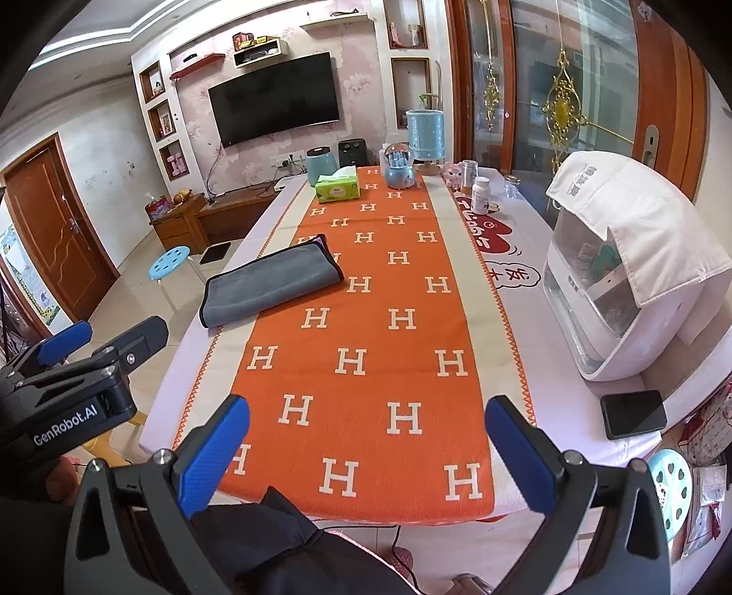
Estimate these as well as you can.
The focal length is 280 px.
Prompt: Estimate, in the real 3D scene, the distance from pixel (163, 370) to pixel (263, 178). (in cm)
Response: 189.6 centimetres

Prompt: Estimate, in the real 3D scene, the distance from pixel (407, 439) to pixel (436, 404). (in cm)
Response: 6.3 centimetres

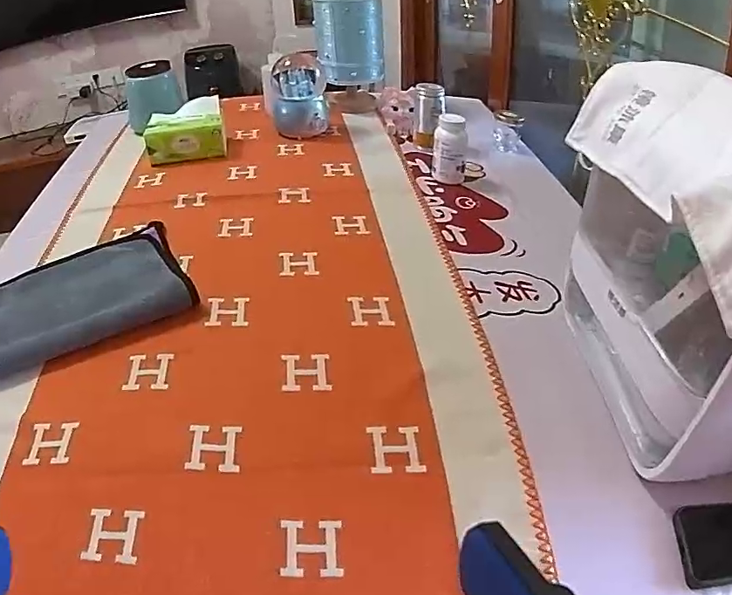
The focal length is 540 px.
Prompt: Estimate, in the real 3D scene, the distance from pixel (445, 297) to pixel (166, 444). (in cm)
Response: 33.3 centimetres

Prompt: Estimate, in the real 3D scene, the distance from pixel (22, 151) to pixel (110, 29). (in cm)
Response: 70.4 centimetres

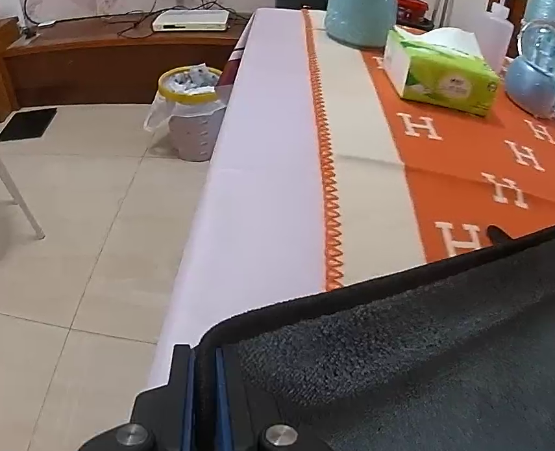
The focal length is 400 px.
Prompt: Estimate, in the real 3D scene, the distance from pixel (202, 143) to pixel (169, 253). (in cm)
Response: 48.8 centimetres

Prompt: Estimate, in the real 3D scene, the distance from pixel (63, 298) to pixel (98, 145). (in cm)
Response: 79.2 centimetres

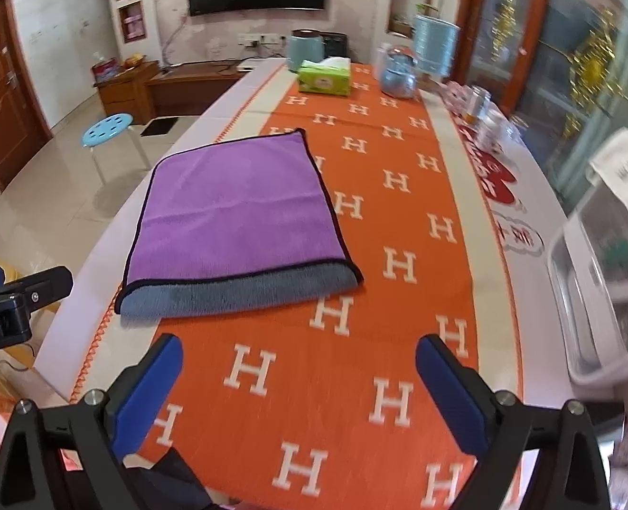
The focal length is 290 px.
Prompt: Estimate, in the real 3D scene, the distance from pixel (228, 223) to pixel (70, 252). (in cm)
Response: 151.4 centimetres

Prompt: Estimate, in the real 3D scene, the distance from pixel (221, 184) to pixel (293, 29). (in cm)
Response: 209.5 centimetres

